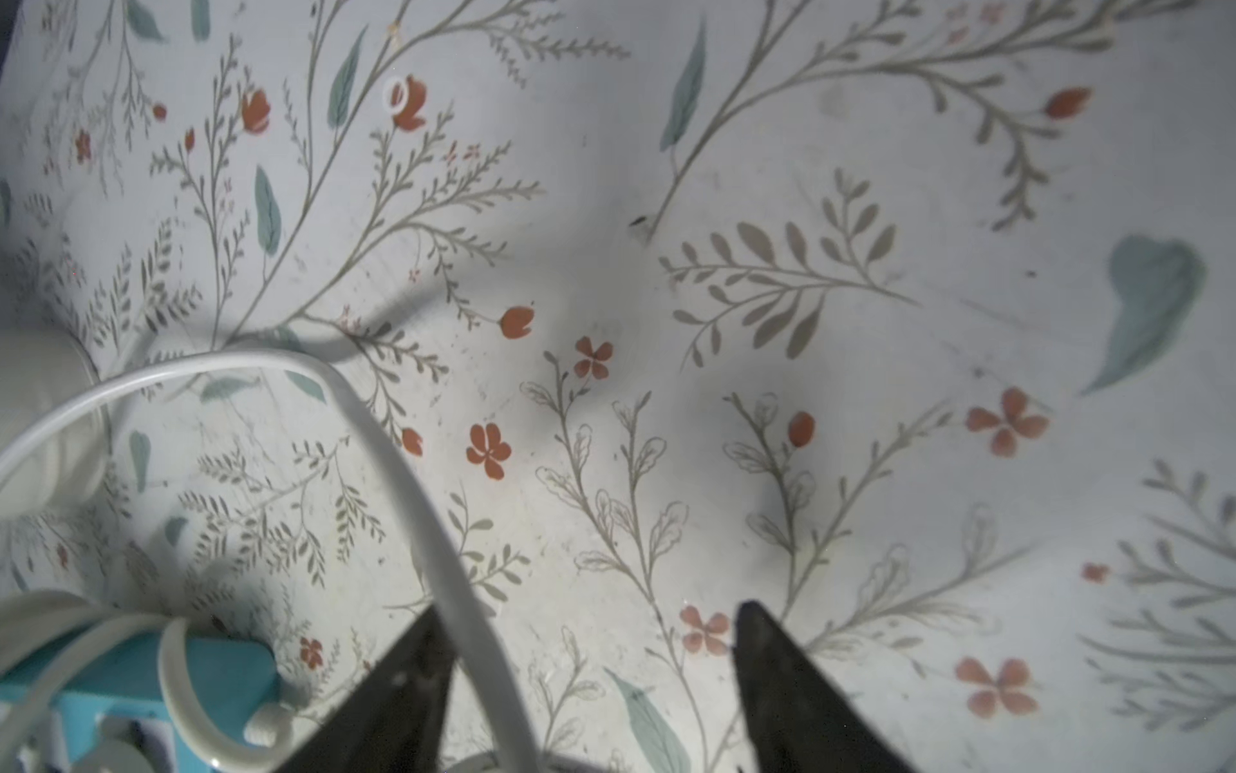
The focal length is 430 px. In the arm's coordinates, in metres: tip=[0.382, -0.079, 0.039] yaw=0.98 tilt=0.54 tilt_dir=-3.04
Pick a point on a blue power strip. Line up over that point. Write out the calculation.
Blue power strip: pixel (113, 690)
Going straight down, the gripper lands at: (638, 566)
Gap right in the picture ~ -0.194 m
Gap up in the picture ~ -0.065 m
Picture right, in the arm's axes = (cos(yaw), sin(yaw)) = (cos(0.98), sin(0.98)) = (0.557, 0.830)
Picture up, in the arm's axes = (-sin(yaw), cos(yaw)) = (-0.830, 0.557)
Move = gap right * picture right + gap up * picture up = -0.194 * (0.557, 0.830) + (-0.065) * (-0.830, 0.557) = (-0.054, -0.197) m
Target = tip + move = (0.382, -0.079) + (-0.054, -0.197) = (0.328, -0.276) m
Distance to move = sqrt((-0.054)**2 + (-0.197)**2) = 0.204 m
Lined up to begin with (within 0.02 m)? 0.204 >= 0.02, so no
